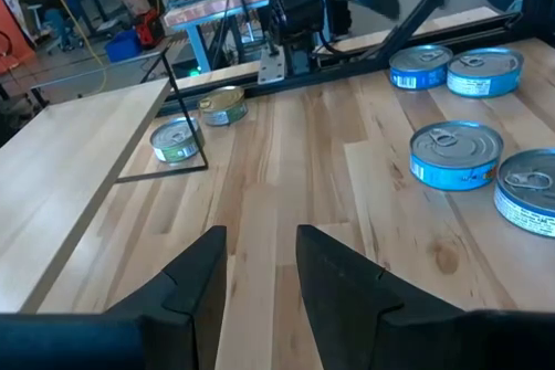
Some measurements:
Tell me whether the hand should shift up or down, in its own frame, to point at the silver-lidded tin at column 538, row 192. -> Down
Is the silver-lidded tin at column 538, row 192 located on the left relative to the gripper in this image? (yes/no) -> No
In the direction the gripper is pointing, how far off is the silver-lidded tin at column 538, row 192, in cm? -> 18.4 cm
